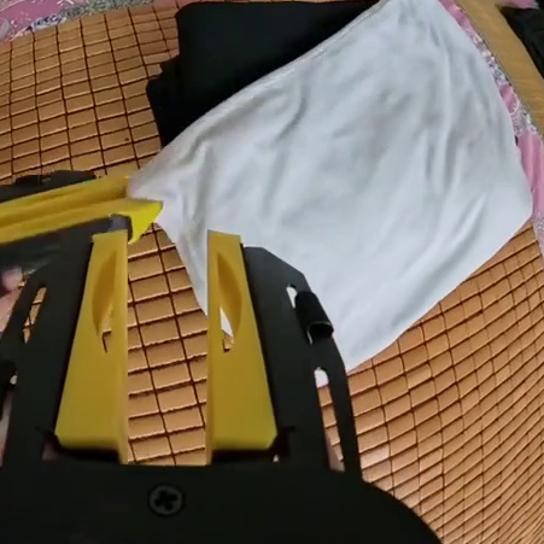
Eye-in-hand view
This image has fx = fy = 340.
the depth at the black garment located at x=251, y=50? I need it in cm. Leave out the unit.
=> 16.2
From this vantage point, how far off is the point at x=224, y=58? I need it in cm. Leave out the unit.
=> 16.0
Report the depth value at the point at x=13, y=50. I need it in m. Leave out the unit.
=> 0.268
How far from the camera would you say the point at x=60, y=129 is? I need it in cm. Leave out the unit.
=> 26.9
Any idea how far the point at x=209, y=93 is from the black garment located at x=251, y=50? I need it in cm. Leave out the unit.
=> 3.5
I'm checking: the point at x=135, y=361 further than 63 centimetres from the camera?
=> nope
